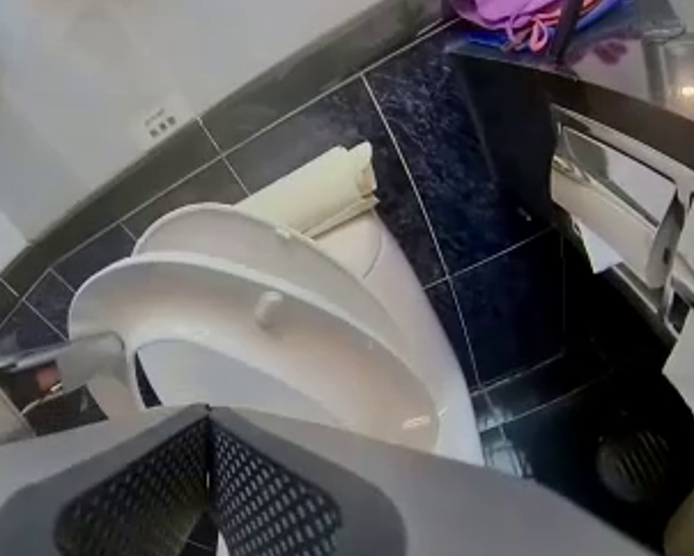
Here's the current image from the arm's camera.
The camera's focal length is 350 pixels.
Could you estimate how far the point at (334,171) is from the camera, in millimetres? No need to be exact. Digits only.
440
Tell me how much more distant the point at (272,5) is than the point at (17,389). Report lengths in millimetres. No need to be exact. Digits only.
207
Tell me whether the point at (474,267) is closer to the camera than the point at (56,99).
no
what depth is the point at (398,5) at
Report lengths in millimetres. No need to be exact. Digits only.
391
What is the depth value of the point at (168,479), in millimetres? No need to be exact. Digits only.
83
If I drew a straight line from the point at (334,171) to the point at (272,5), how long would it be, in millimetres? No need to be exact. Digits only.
231
